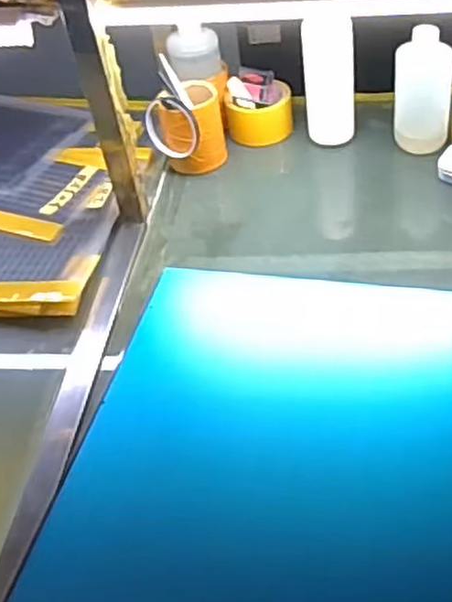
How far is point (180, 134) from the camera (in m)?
0.906
